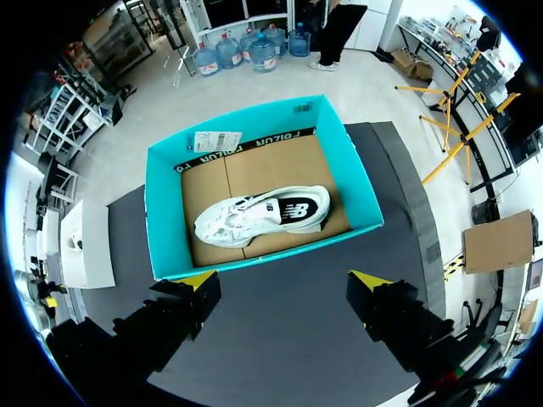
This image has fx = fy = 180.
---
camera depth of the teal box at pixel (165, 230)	31 cm
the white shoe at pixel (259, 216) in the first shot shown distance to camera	31 cm
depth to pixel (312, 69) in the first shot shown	156 cm
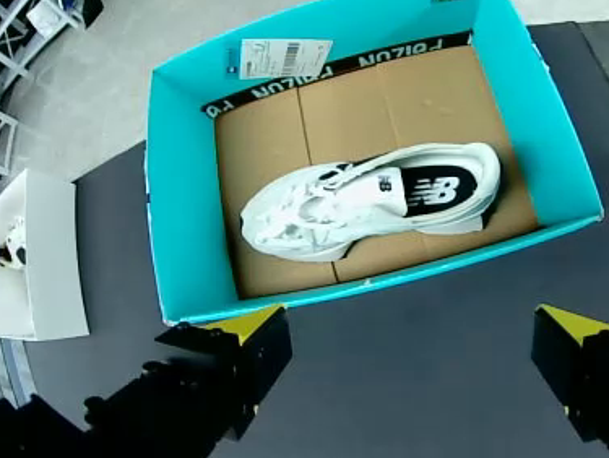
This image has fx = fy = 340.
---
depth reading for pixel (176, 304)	33 cm
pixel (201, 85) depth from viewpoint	41 cm
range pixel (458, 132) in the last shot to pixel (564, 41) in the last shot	24 cm
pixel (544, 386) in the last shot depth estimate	31 cm
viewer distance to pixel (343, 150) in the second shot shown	42 cm
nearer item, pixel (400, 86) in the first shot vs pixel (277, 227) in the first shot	pixel (277, 227) in the first shot
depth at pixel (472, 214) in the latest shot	30 cm
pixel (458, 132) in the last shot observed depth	37 cm
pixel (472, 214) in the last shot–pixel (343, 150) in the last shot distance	19 cm
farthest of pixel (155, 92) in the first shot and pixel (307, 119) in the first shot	pixel (155, 92) in the first shot
